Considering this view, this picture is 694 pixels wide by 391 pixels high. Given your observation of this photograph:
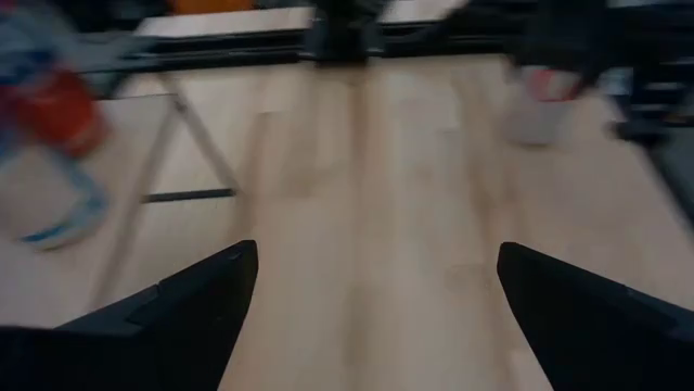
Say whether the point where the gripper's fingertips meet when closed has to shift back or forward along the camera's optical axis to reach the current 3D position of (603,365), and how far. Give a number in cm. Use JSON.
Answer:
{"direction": "back", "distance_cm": 4.0}

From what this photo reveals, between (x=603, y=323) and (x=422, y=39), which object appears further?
(x=422, y=39)

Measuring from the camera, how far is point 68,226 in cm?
20.9

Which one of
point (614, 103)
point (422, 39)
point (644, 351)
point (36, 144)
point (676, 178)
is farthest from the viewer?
point (422, 39)

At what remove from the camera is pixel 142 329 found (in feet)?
0.186

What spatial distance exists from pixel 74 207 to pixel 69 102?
8.3 centimetres

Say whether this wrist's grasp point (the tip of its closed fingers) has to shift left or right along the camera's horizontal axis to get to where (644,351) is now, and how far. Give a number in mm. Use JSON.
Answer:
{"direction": "right", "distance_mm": 42}

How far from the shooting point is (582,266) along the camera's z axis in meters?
0.333

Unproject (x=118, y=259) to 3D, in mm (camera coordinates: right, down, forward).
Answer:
(-143, 37, 215)

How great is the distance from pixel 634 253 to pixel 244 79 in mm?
552

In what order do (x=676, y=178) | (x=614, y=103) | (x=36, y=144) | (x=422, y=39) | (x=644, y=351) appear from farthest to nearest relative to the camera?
(x=422, y=39)
(x=614, y=103)
(x=676, y=178)
(x=36, y=144)
(x=644, y=351)

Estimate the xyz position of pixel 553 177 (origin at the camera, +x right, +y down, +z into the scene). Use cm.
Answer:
(23.2, -2.4, 39.6)

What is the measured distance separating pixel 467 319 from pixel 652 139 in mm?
329

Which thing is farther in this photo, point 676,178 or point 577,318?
point 676,178

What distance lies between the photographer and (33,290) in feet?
0.659

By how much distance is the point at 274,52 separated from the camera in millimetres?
569

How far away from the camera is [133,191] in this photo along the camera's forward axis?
0.240 meters

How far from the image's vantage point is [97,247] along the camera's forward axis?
21.6 centimetres

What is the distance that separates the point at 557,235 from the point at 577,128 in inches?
6.63

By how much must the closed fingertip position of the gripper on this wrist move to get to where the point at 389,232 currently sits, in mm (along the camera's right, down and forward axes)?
(33, 17, 262)

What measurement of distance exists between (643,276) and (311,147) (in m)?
0.375

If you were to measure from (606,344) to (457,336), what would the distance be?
0.258 metres

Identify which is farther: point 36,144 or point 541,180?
point 541,180

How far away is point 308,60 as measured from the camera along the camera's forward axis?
55.0 centimetres

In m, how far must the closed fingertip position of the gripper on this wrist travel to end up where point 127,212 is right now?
0.198

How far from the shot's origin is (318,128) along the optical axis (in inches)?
18.73

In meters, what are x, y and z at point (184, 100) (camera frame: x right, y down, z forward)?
(-0.255, -0.152, 0.541)
